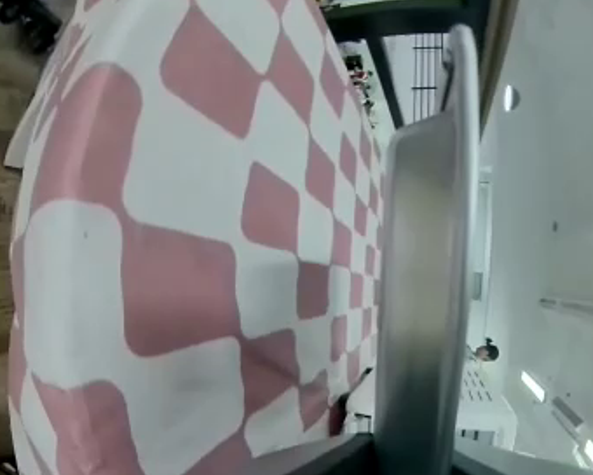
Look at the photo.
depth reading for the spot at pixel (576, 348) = 7.7 ft
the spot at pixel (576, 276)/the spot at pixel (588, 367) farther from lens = the spot at pixel (576, 276)
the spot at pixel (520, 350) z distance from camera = 13.0 ft
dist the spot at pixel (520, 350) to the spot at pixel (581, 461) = 11.7 ft
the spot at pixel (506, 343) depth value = 13.8 ft
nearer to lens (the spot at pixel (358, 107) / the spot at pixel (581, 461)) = the spot at pixel (358, 107)
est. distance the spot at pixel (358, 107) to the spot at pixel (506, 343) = 20.6 ft
